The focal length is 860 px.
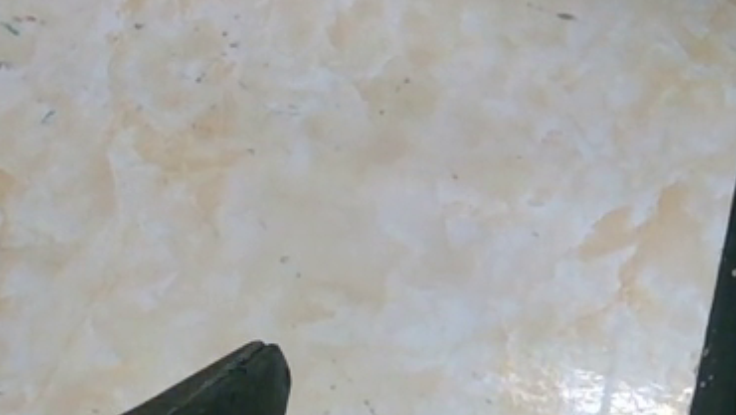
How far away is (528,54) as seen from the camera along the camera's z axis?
1.185 feet

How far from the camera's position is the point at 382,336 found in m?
0.309

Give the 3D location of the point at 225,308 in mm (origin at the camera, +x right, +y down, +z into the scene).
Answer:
(-50, 37, 323)

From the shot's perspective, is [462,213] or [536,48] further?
[536,48]

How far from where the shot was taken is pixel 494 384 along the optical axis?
0.295 meters

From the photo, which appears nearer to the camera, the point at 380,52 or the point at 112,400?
the point at 112,400

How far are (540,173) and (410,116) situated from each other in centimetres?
5.8

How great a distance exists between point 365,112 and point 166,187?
0.270 ft

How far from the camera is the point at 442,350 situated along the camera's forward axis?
0.995ft

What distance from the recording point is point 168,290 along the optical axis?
330 mm

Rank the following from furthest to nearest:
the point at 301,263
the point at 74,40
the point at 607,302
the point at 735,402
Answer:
the point at 74,40
the point at 301,263
the point at 607,302
the point at 735,402

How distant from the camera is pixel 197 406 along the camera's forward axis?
0.118 meters

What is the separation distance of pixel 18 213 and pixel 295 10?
137mm

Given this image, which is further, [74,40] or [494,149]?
[74,40]

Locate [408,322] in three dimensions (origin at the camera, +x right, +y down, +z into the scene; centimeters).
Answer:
(1.5, 4.1, 31.0)

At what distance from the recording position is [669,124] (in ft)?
1.104

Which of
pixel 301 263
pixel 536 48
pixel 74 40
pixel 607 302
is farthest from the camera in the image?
pixel 74 40

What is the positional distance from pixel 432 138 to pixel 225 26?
10.6 centimetres

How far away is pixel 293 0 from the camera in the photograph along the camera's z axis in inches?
15.39

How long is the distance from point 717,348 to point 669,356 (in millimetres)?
18

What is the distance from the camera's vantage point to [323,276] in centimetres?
32.4

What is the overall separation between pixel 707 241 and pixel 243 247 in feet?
0.573

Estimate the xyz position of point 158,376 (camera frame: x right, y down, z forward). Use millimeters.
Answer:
(-71, 59, 314)
